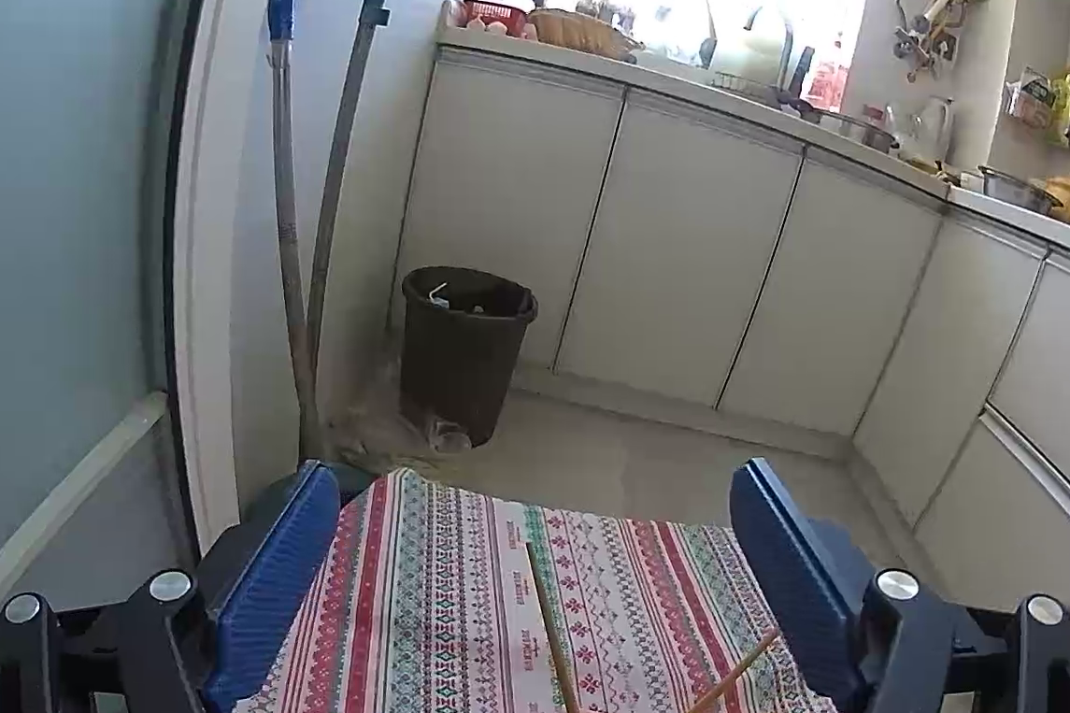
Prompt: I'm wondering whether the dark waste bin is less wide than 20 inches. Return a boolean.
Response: true

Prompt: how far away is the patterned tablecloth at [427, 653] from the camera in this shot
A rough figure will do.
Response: roughly 16 inches

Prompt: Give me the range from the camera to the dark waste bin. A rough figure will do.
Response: roughly 40 inches

